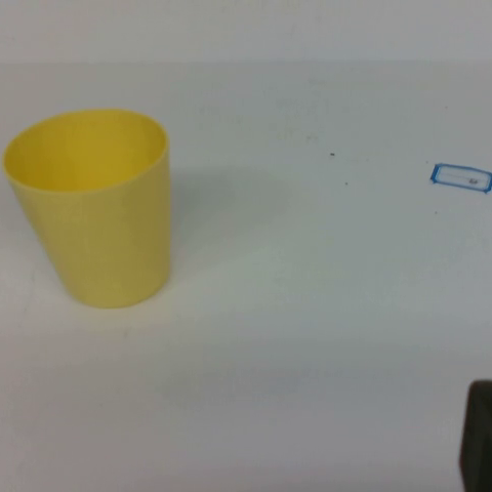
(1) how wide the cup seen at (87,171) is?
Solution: 2.6 inches
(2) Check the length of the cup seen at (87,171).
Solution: 4.0 inches
